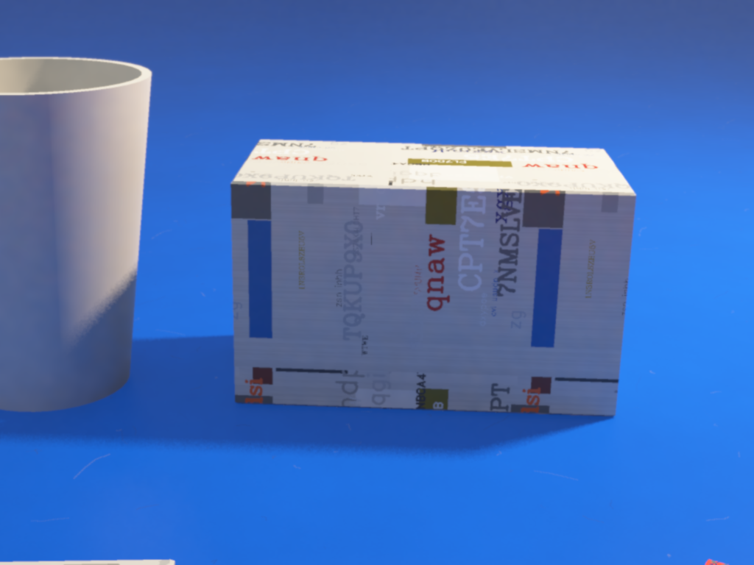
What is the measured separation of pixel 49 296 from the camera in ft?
1.188

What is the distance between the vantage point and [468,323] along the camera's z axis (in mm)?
374

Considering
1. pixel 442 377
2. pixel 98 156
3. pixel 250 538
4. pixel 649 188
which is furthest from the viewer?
pixel 649 188

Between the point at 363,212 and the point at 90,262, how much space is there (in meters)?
0.087

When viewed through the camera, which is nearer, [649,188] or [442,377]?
[442,377]

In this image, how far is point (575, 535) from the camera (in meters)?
0.311

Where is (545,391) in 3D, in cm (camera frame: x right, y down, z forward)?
(5.5, 3.6, 38.0)

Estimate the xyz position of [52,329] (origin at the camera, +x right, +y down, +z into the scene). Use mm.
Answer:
(-103, 15, 367)

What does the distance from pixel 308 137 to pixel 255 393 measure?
444mm

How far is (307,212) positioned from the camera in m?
0.364

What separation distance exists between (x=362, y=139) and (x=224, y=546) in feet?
1.735

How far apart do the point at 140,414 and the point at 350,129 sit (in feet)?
1.602

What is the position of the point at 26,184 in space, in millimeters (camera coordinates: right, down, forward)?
(-105, -29, 345)

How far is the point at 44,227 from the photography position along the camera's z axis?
13.87 inches

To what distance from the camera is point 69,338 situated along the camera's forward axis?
37.1cm

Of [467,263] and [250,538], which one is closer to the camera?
[250,538]

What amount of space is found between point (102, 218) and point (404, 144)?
0.379 feet

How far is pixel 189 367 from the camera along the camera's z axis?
1.362ft

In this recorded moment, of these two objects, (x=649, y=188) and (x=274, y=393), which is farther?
(x=649, y=188)

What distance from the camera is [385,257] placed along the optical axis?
368 millimetres

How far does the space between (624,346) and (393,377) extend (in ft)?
0.359

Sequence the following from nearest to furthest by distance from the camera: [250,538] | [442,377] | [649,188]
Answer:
[250,538], [442,377], [649,188]

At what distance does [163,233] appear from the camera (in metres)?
0.575
